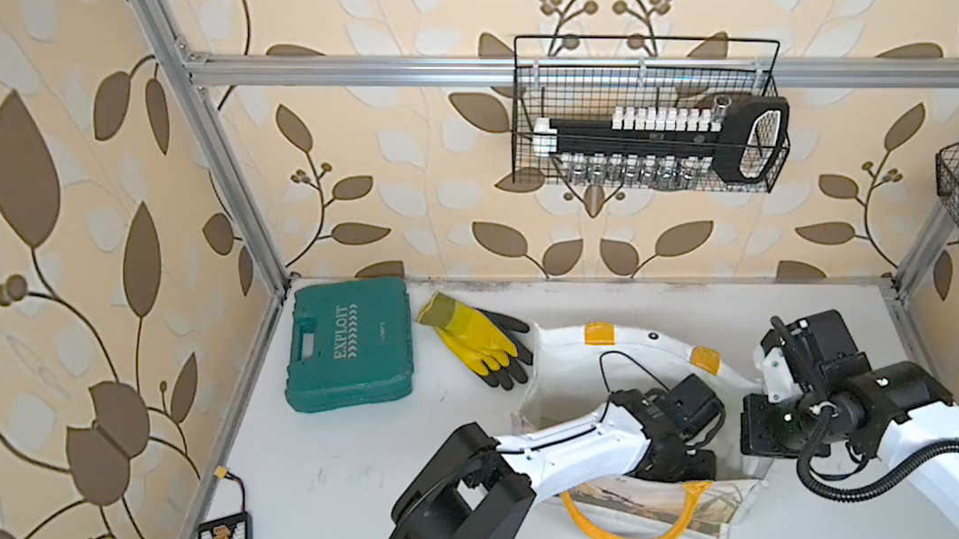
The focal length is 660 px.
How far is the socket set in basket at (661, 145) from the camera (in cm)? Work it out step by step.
Actual size ≈ 10.4 cm
Edge pixels: (661, 106), (661, 184)
Size in the image = 184 - 106 = 78 px
Distance from the camera = focal length * actual size / size in the image = 660 * 10.4 / 78 = 88.0 cm
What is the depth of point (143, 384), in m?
0.87
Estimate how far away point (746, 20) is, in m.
0.89
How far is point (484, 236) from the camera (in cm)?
118.2
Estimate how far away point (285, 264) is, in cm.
124.7
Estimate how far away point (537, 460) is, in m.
0.58
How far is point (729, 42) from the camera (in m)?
0.92
